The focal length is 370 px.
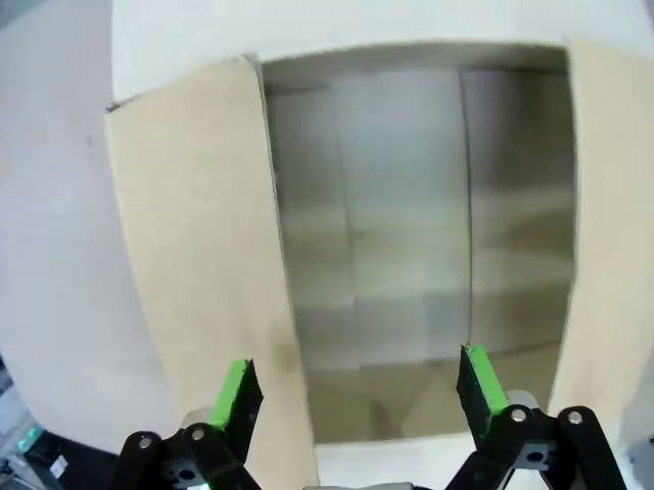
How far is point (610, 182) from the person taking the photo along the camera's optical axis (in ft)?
0.458

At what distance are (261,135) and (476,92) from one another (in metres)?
0.186

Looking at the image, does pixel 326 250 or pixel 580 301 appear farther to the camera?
pixel 326 250

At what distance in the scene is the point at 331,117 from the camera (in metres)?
0.270

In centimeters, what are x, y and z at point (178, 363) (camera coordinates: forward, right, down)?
(22.3, -9.7, 7.5)

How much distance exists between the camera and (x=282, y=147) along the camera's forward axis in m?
0.280

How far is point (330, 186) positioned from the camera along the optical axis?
0.286 meters

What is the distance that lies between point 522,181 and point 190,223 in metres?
0.248

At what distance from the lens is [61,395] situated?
40.2 cm

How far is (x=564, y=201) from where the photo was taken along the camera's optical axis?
27.0 cm

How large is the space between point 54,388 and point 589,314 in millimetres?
598

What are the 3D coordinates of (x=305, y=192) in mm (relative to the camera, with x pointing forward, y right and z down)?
(289, -17, -46)

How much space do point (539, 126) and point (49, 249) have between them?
49.5 centimetres

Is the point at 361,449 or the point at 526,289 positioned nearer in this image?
the point at 526,289

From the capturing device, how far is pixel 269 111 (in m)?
0.272

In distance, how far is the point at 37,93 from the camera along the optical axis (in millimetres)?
278

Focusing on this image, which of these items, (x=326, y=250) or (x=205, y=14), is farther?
(x=326, y=250)

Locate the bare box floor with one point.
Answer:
[409,255]
